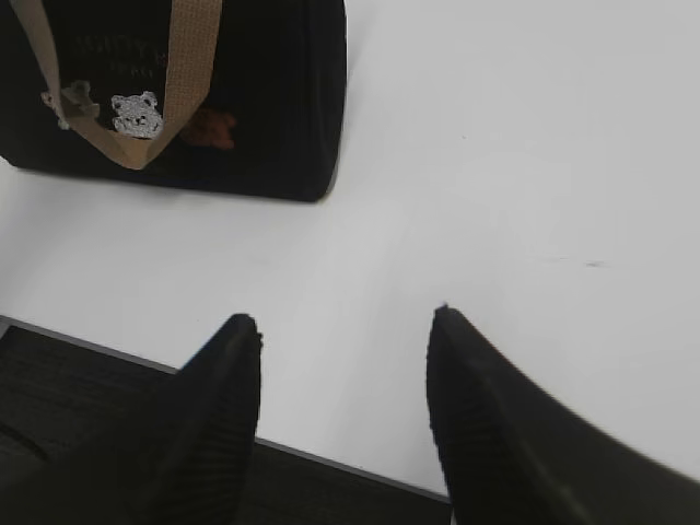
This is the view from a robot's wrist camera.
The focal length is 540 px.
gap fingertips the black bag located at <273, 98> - 255 mm
